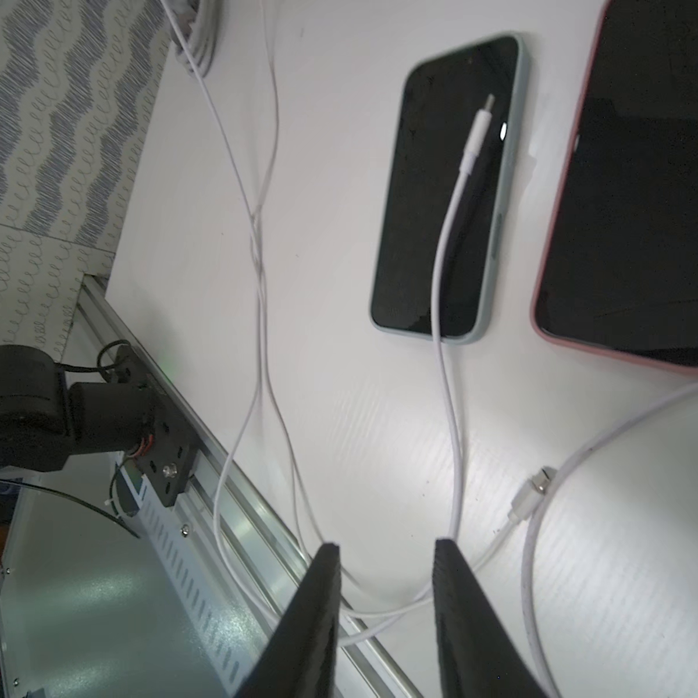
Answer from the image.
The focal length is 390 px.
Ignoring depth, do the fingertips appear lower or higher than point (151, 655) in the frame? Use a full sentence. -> In the frame, the fingertips appear higher than point (151, 655).
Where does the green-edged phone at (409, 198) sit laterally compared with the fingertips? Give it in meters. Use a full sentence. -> Measured sideways from the fingers, the position of the green-edged phone at (409, 198) is 0.013 m right.
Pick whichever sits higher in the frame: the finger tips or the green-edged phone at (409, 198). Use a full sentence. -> In the frame, the green-edged phone at (409, 198) appears higher than the finger tips.
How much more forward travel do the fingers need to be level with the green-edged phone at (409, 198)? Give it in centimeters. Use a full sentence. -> Depth-wise, along the approach, the green-edged phone at (409, 198) lies in front of the fingers by 17.5 cm.
